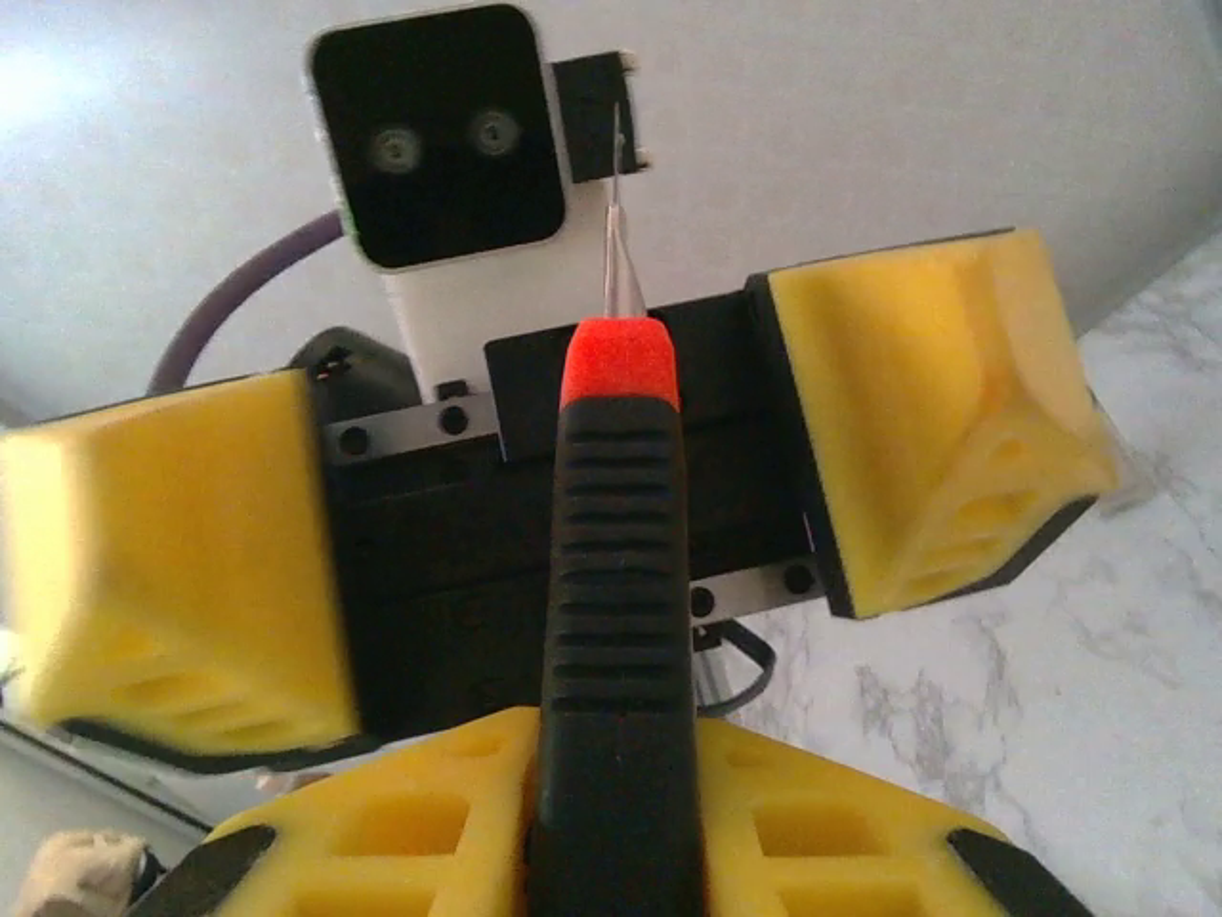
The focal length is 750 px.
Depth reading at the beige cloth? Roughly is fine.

approx. 1812 mm

